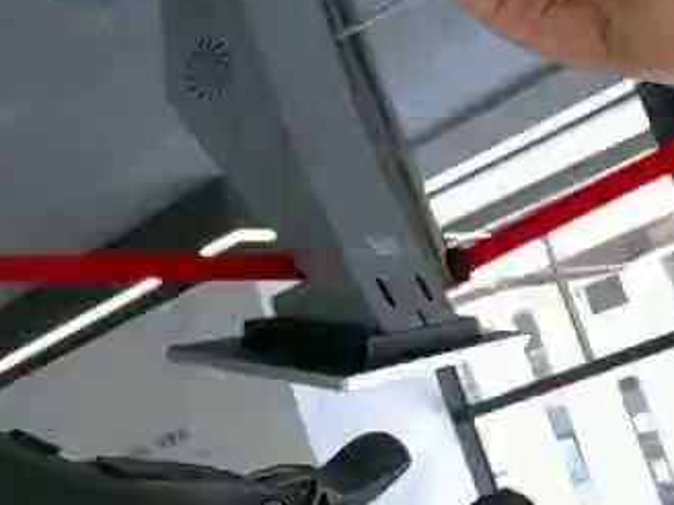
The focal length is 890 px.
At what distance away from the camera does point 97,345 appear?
3844mm

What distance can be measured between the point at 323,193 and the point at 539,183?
2866mm

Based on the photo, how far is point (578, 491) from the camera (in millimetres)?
3715

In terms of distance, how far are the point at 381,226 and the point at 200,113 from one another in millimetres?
318

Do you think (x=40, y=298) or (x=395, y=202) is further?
(x=40, y=298)

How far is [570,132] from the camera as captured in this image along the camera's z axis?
12.266ft

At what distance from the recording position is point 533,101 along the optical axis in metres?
3.561

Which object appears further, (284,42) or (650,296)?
(650,296)

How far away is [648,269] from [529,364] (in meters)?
0.689

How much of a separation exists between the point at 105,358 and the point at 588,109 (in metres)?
2.201

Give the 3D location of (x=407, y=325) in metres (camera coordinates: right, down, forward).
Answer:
(0.103, 0.104, 1.262)

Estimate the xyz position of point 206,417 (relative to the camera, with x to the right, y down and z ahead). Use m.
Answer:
(-0.482, 0.635, 3.489)

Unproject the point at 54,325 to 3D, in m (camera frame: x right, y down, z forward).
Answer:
(-1.166, 0.317, 3.996)

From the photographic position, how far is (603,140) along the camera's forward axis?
3.712 meters

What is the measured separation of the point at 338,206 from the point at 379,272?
0.362 ft

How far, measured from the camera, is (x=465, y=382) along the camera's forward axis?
159.89 inches

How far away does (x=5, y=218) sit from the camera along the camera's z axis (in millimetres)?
3210

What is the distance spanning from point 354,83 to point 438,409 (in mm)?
2649

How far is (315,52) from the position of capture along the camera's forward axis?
144.7 cm

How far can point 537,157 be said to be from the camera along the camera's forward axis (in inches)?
152.72
